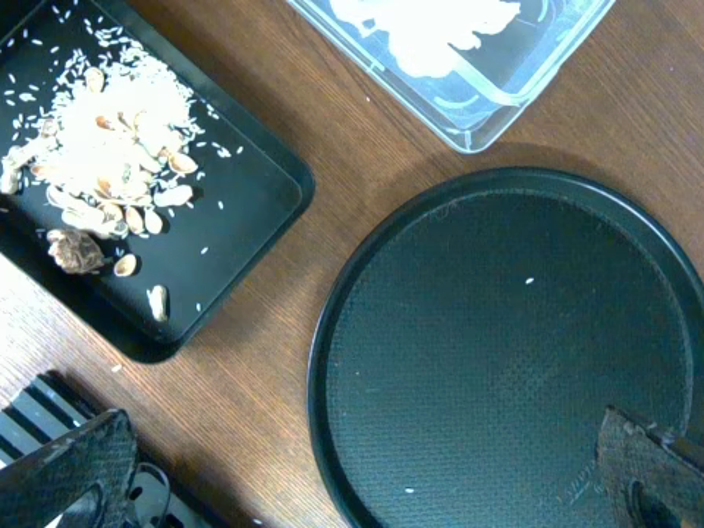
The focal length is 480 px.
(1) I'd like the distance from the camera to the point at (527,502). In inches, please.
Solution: 15.8 inches
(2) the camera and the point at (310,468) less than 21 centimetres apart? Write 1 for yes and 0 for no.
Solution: 0
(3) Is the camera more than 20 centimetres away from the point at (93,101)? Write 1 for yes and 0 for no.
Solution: 1
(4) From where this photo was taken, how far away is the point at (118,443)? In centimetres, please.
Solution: 9.1 centimetres
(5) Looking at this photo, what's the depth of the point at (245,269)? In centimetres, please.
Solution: 37.0 centimetres
